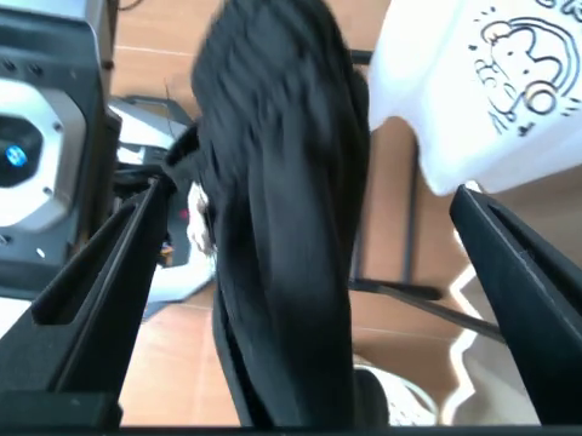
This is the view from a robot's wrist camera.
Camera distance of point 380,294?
1131 mm
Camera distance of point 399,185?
1212 mm
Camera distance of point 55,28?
378 mm
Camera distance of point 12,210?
362 mm
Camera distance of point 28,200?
364 mm
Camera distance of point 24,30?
375 mm
